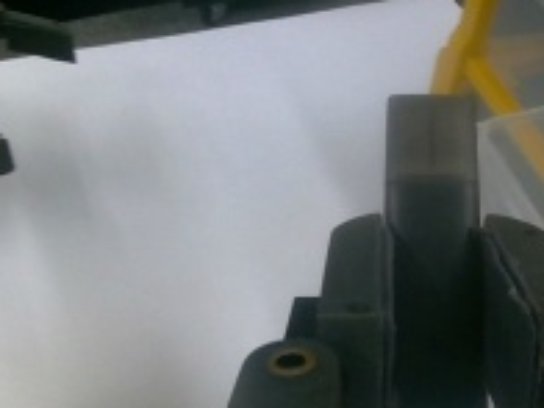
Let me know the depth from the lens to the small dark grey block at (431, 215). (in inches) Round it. 4 in.
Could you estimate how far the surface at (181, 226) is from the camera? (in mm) 422 mm.
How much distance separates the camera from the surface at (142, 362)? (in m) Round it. 0.36 m.
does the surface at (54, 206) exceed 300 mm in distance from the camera Yes.
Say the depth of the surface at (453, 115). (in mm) 105 mm.
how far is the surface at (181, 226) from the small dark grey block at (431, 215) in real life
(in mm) 337 mm.
